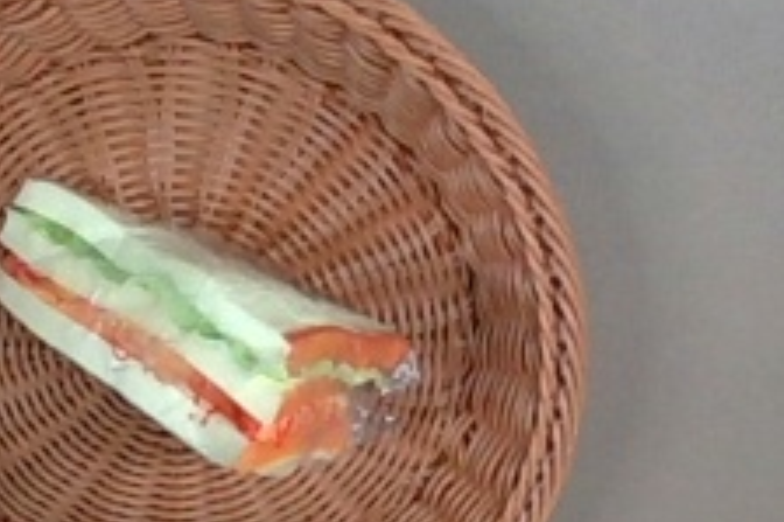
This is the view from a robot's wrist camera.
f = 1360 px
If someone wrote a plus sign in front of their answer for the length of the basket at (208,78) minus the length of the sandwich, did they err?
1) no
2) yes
1)

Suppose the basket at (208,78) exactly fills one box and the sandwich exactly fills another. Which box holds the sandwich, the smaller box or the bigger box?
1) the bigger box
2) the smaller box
2)

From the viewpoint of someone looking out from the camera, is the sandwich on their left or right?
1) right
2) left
2)

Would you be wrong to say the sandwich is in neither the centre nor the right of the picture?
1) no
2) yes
1)

